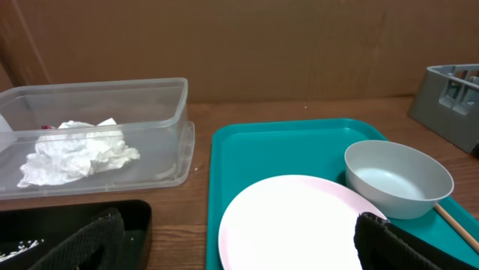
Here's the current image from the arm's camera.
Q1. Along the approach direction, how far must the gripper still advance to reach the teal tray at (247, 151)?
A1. Approximately 30 cm.

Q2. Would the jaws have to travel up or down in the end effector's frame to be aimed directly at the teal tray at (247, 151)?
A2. Down.

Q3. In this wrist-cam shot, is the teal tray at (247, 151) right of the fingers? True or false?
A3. True

